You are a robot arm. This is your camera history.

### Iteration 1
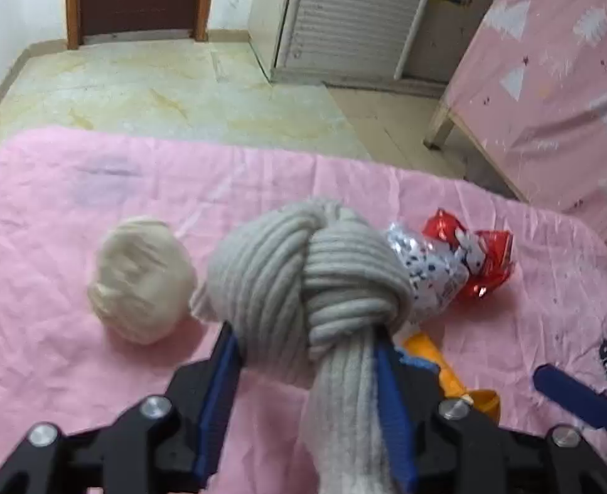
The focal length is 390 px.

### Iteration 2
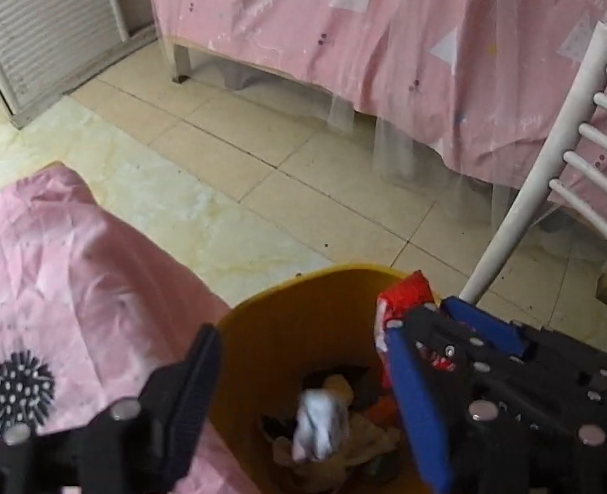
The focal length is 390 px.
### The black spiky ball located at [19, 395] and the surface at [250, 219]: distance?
Between the black spiky ball located at [19, 395] and the surface at [250, 219], the distance is 103.3 centimeters.

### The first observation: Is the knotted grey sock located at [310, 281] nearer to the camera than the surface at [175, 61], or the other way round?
Out of the surface at [175, 61] and the knotted grey sock located at [310, 281], closest to the camera is the knotted grey sock located at [310, 281].

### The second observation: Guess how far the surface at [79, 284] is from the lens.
In camera coordinates, the surface at [79, 284] has a depth of 18.2 centimeters.

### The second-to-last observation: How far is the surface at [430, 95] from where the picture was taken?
Seen from the camera, the surface at [430, 95] lies at a depth of 227.0 centimeters.

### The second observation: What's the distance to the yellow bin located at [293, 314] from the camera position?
Relative to the camera, the yellow bin located at [293, 314] sits at a depth of 34.7 centimeters.

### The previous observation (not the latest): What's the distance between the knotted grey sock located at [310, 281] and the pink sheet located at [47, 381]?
The knotted grey sock located at [310, 281] and the pink sheet located at [47, 381] are 14.2 centimeters apart.

